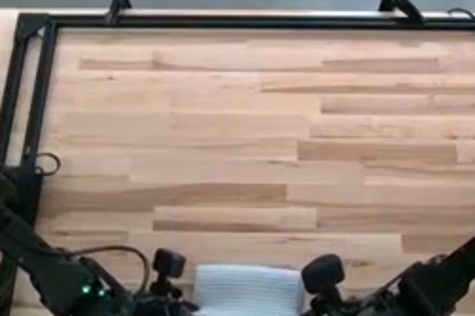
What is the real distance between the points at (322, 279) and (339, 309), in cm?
4.8
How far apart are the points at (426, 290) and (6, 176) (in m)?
0.64
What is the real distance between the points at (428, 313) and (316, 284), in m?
0.17
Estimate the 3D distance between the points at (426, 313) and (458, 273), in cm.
7.0
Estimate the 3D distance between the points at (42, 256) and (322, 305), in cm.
40.0
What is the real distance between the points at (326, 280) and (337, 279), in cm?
2.5
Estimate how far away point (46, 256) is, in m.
0.74
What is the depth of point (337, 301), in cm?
89.1
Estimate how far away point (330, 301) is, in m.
0.90
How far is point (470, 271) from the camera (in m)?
0.73
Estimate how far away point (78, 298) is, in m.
0.77
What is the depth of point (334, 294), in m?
0.89
